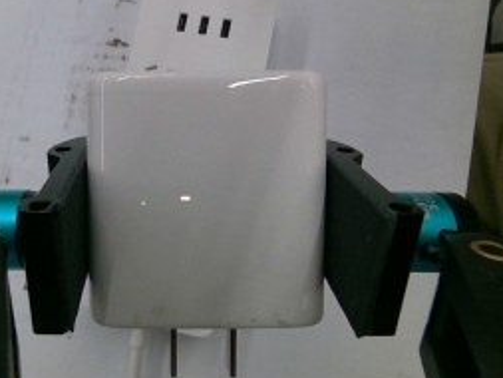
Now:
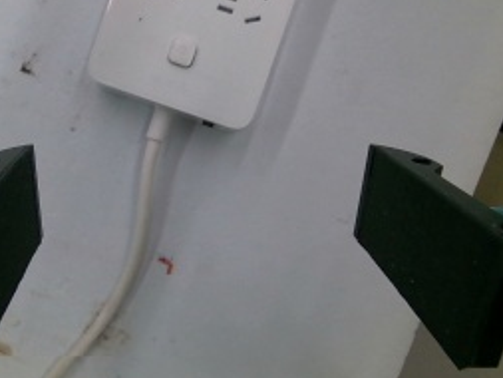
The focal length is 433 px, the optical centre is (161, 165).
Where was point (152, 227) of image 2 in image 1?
out of view
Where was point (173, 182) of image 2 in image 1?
[161, 376]
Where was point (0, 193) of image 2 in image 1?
on the gripper
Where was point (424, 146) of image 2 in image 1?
hidden
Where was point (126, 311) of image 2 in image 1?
out of view
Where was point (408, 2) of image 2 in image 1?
hidden
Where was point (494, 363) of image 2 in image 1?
on the gripper
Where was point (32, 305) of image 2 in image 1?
out of view
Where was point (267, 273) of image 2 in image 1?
out of view
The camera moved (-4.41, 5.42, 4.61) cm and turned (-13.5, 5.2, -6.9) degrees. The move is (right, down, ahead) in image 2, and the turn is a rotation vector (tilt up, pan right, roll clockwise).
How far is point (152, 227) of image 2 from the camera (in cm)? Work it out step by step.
In image 1: out of view, so can't triangulate
Depth ≈ 24.5 cm
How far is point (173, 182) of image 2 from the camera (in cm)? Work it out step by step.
In image 1: (161, 376)
Lens distortion: small
Without the rotation = (161, 376) rotated by (13.5, -5.2, 6.9) degrees = (105, 258)
Disparity in y = 258 − 182 = 76 px
Pixels from centre = 258 − 165 = 93 px
Depth = (focal length × move down − pixels from centre × move ahead) ÷ disparity = (433 × 5.42 − 93 × 4.61) ÷ 76 = (2346.86 − 428.73) ÷ 76 = 1918.13 ÷ 76 = 25.2 cm
